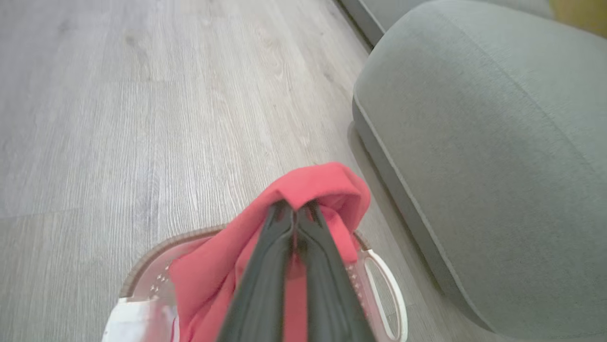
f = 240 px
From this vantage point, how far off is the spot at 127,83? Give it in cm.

53.1 centimeters or so.

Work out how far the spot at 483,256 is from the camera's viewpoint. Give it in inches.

The spot at 483,256 sits about 13.1 inches away.

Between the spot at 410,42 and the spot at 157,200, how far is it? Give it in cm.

~53.7 centimeters

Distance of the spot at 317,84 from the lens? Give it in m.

The spot at 317,84 sits about 0.714 meters away.

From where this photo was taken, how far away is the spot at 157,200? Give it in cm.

Depth: 42.7 centimeters.

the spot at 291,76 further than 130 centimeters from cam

no

